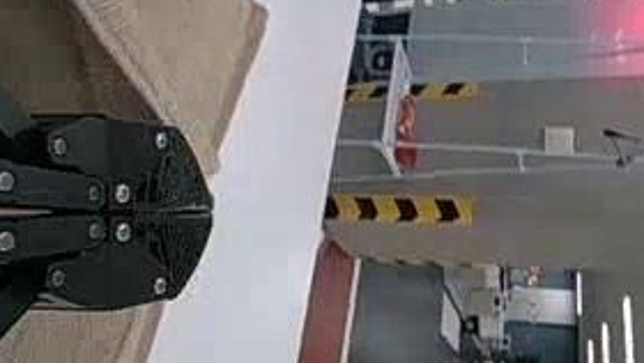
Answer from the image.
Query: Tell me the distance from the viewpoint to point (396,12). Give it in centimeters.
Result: ~275.3 cm
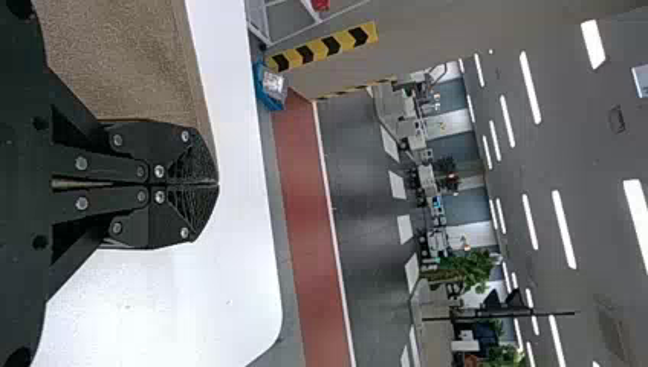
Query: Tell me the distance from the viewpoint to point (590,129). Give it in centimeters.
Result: ~378.5 cm
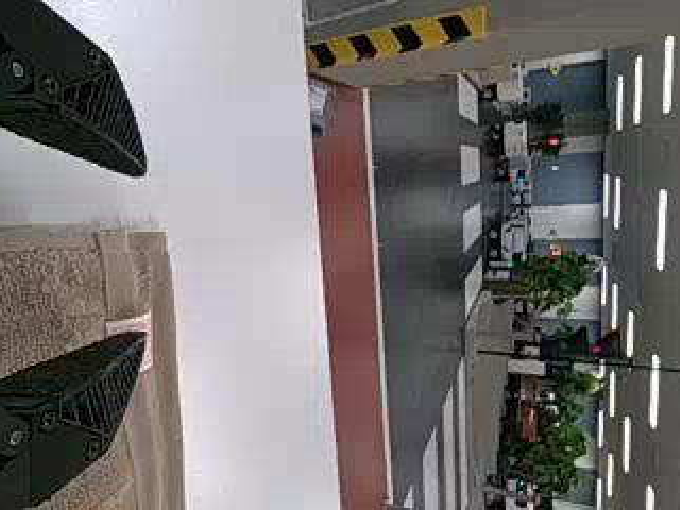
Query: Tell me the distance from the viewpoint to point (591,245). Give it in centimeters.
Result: ~1175.8 cm
